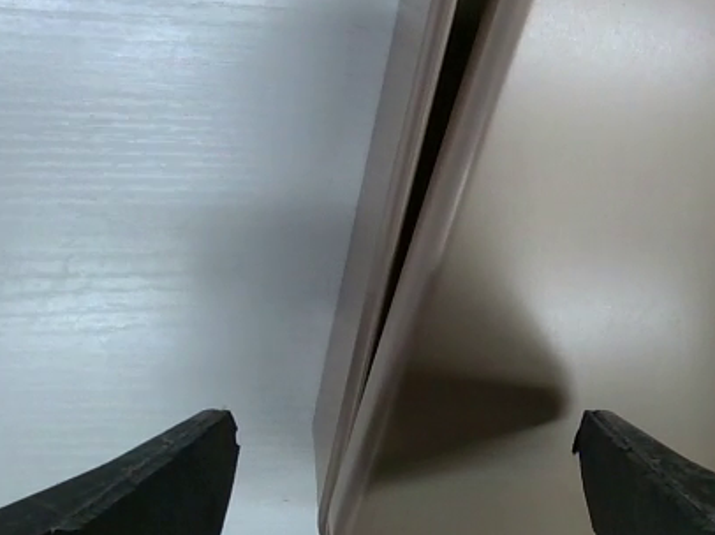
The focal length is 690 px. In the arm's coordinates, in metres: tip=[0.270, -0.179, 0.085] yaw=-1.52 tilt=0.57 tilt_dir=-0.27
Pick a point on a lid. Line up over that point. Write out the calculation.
Lid: pixel (710, 233)
Spot straight below the gripper: (405, 422)
Offset right in the picture ≈ 0.069 m
Offset up in the picture ≈ 0.038 m
Picture right, in the arm's axes = (cos(yaw), sin(yaw)) = (cos(-1.52), sin(-1.52)) = (0.051, -0.999)
Picture up, in the arm's axes = (-sin(yaw), cos(yaw)) = (0.999, 0.051)
Move = offset right × picture right + offset up × picture up = 0.069 × (0.051, -0.999) + 0.038 × (0.999, 0.051) = (0.041, -0.067) m
Target = tip + move = (0.270, -0.179) + (0.041, -0.067) = (0.311, -0.246) m
Distance to move = √(0.041² + (-0.067)²) = 0.079 m
Lined up before moving (within 0.02 m)? 0.079 ≥ 0.02, so no
